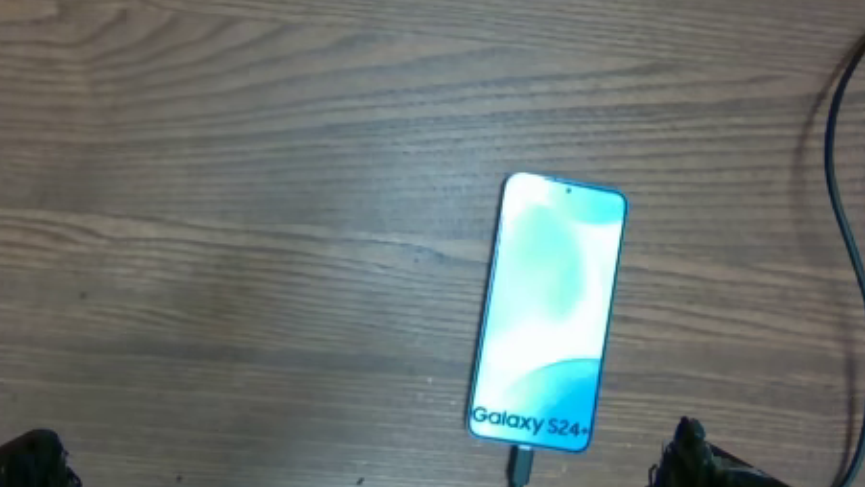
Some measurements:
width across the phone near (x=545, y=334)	7.4 cm
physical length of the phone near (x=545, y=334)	15.7 cm
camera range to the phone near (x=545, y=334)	36.9 cm
